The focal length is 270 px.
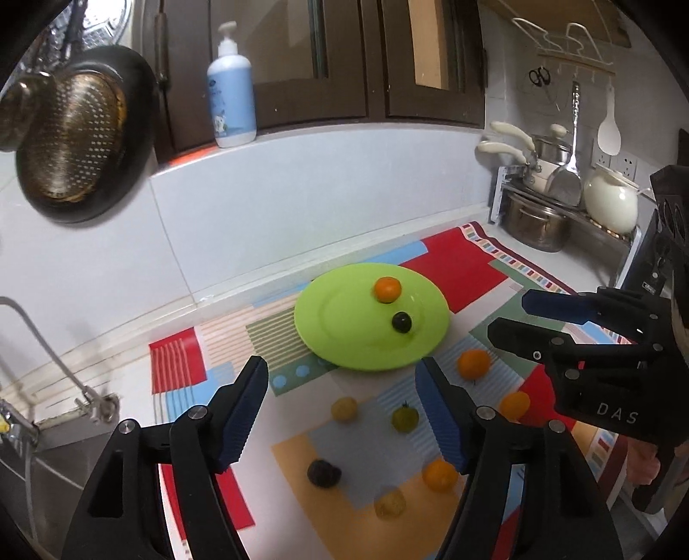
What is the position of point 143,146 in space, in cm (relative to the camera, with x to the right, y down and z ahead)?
(-22.6, -16.6, 20.3)

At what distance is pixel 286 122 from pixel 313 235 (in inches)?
7.66

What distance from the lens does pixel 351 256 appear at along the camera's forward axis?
1.496 ft

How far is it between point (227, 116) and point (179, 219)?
0.486 feet

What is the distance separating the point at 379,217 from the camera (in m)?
0.463

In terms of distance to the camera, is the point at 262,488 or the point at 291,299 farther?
the point at 291,299

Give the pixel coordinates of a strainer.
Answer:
(81, 133)

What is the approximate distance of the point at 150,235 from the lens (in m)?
0.279

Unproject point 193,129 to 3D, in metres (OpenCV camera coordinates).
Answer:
(-0.214, -0.234, 0.284)

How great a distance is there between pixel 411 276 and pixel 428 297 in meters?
0.055

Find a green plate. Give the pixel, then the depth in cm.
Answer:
[335, 318], 38.0 cm

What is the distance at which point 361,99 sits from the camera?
0.381 metres

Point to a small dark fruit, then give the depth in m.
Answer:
(402, 322), 0.338 m

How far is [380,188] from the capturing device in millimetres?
430

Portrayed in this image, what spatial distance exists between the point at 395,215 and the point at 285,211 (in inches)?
8.56

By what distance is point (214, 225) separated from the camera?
1.064ft

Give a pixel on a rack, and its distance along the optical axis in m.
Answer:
(497,195), 0.566 m

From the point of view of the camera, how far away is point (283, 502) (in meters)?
0.187

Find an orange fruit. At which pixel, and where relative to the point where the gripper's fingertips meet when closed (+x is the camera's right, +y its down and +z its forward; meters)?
(386, 289), offset (0.065, -0.039, 0.247)

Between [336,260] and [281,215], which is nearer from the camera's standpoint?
[281,215]

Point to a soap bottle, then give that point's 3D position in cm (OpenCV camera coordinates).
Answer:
(230, 91), at (-13.8, -25.1, 23.7)

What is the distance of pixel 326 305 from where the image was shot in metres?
0.399

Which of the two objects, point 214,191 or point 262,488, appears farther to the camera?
point 214,191
